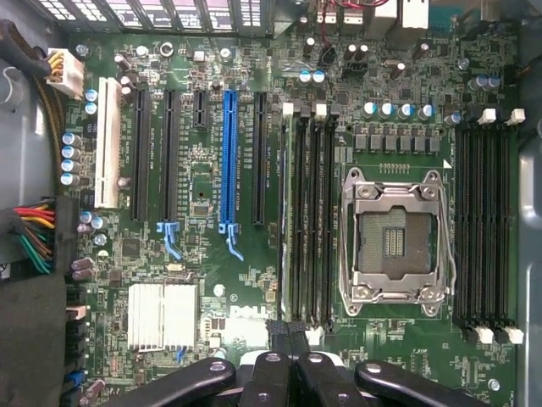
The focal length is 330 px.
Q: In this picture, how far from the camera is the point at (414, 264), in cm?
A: 23.3 centimeters
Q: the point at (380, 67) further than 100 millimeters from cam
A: yes
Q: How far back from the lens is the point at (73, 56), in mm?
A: 218 millimeters
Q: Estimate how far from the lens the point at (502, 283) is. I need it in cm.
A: 23.4 centimeters
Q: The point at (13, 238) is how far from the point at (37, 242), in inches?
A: 0.5 inches
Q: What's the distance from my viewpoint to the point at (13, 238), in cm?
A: 18.5 centimeters
